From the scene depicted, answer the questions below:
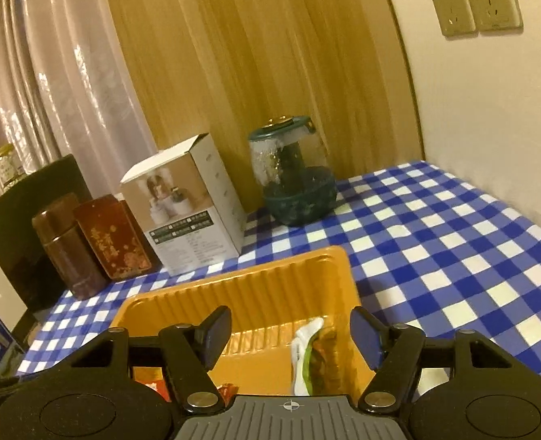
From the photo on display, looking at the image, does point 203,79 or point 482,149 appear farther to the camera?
point 203,79

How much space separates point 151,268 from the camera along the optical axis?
0.519m

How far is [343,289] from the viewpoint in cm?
23.6

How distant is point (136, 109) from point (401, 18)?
1228 millimetres

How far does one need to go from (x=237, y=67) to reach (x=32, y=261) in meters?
0.776

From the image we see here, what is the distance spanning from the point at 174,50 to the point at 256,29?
0.484ft

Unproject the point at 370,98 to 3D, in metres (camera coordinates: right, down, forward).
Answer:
(0.184, -0.232, 0.519)

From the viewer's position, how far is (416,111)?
532 millimetres

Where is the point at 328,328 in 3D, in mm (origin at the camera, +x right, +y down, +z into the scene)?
(56, 107, 282)

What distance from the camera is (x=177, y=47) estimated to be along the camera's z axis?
1.502 feet

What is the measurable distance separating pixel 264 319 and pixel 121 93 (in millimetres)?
1371

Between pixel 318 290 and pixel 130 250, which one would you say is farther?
pixel 130 250

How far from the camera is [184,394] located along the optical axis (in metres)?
0.057

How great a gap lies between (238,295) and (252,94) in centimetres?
35.9

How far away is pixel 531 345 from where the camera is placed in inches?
6.56

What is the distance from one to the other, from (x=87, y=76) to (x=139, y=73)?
1.040m

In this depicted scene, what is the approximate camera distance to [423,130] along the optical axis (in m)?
0.542

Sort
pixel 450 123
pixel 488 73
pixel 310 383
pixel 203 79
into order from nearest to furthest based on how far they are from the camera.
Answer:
1. pixel 310 383
2. pixel 488 73
3. pixel 450 123
4. pixel 203 79

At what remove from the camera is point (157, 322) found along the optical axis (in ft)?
1.100

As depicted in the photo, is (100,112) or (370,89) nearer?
(370,89)

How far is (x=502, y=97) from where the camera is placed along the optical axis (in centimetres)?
28.4

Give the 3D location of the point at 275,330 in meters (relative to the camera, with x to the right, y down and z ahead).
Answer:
(0.004, 0.116, 0.304)

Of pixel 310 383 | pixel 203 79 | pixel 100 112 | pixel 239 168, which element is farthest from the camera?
pixel 100 112
